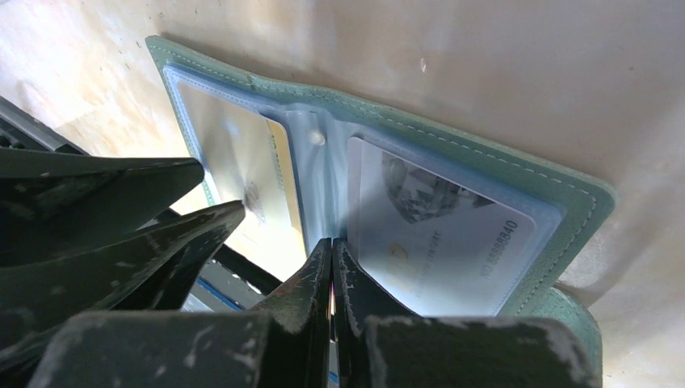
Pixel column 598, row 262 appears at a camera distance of 3 in.
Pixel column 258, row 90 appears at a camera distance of 4 in.
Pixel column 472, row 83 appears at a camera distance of 3 in.
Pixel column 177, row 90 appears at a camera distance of 5 in.
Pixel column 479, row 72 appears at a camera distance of 3 in.
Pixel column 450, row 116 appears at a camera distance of 3 in.
